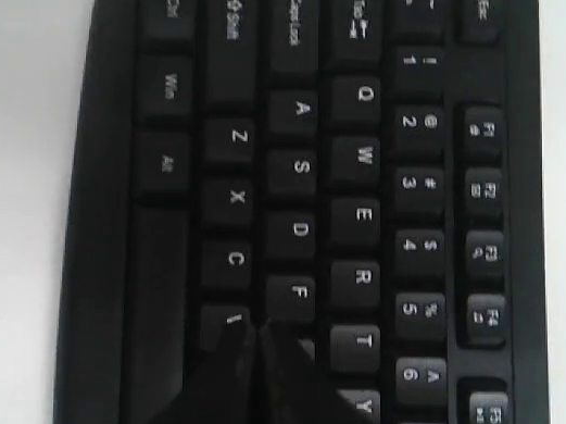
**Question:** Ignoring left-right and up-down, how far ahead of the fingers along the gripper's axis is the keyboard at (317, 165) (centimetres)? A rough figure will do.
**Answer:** 6

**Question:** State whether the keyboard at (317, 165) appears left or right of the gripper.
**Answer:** right

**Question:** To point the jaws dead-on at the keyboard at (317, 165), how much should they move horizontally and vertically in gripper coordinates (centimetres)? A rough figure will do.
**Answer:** 2 right, then 4 up

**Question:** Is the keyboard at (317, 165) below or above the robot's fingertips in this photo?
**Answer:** above

